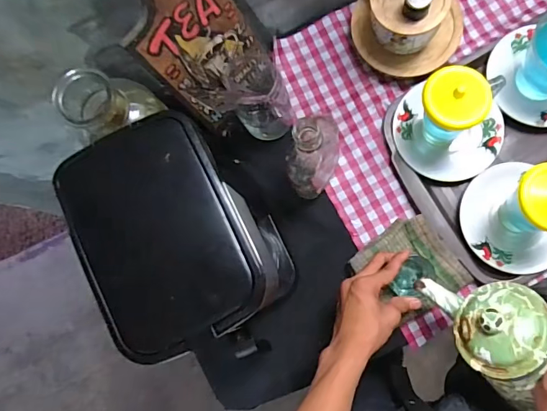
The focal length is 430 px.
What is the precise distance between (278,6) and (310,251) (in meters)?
0.35

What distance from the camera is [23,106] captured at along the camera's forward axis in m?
0.61

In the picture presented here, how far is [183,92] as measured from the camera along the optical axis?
0.56m

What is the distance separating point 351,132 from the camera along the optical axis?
1.990 feet

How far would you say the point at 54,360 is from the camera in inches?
53.38

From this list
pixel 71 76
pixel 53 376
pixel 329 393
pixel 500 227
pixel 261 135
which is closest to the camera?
pixel 329 393

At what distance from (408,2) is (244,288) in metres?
0.38

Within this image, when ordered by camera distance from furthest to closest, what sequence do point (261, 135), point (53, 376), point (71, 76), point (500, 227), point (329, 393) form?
point (53, 376) → point (261, 135) → point (500, 227) → point (71, 76) → point (329, 393)

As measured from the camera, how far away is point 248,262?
0.36 metres

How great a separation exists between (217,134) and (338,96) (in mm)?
186

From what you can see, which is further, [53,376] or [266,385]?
[53,376]

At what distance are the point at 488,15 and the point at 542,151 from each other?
0.22 meters

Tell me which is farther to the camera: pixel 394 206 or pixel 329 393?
pixel 394 206

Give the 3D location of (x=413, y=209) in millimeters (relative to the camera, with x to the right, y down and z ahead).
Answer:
(198, 5, 577)

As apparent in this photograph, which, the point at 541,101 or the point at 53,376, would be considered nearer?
the point at 541,101

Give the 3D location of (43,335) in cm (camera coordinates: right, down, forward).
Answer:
(-67.5, 38.8, 136.5)

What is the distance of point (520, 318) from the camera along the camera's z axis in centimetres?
38.2

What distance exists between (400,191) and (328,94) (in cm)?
18.0

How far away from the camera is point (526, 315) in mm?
381

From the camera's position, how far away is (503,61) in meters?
0.56

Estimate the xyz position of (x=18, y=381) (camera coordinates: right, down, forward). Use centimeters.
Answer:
(-72.2, 50.7, 132.8)

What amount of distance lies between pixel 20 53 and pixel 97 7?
0.352ft

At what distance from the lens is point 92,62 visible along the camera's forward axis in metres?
0.58
